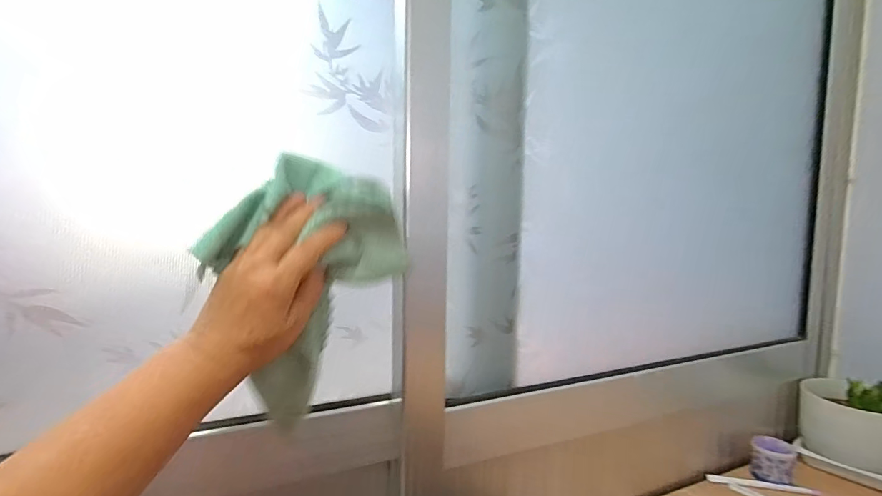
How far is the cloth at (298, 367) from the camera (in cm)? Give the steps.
Edge pixels: (388, 190), (252, 385)
True span ~ 21.1 cm
Apparent span = sqrt((388 - 252)**2 + (385 - 190)**2) = 238 px
Focal length ~ 440 px
Distance from the camera = focal length * true span / apparent span = 440 * 21.1 / 238 = 39.0 cm
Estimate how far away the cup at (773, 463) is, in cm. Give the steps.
Edge pixels: (772, 436), (772, 483)
True span ~ 6.8 cm
Apparent span = 483 - 436 = 47 px
Distance from the camera = focal length * true span / apparent span = 440 * 6.8 / 47 = 63.7 cm
